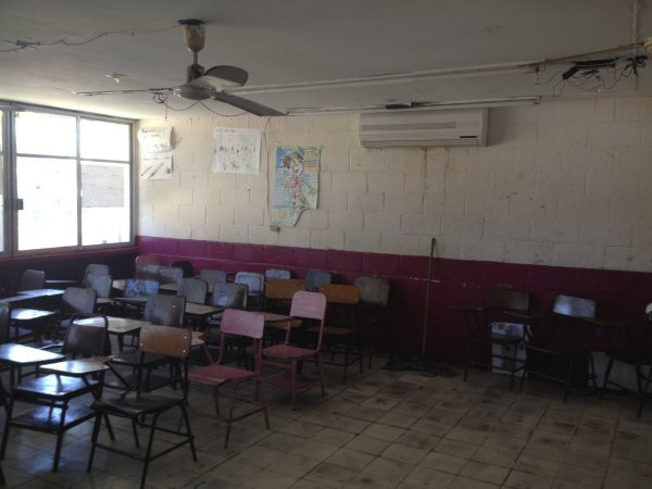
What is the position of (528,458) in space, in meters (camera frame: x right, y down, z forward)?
(1.46, 1.54, 4.16)

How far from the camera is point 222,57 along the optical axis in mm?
4594

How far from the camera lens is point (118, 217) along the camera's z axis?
8570 mm

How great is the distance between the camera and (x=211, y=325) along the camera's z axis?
613 cm

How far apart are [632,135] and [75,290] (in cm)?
562

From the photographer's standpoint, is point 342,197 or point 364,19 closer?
point 364,19

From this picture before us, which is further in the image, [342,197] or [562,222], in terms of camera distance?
[342,197]

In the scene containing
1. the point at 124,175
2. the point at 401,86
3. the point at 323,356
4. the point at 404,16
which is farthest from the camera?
the point at 124,175

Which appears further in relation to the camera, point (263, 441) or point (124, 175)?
point (124, 175)

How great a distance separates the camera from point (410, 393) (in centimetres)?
554

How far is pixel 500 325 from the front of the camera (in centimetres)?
616

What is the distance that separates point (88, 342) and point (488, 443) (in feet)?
10.1

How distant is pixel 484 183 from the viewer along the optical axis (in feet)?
20.8

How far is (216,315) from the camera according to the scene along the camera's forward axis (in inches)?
242

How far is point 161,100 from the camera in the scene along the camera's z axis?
673 cm

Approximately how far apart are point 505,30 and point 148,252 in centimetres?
638

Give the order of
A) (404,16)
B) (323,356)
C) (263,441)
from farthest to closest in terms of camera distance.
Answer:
(323,356) > (263,441) > (404,16)

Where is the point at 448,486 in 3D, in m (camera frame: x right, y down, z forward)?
(0.78, 1.55, 3.70)

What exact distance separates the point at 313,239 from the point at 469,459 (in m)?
3.79

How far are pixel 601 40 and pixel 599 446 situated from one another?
296 centimetres

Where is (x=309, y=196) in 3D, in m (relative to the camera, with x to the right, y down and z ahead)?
(-0.21, -0.62, 7.34)

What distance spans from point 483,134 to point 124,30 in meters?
3.74

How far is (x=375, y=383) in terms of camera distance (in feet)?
19.2
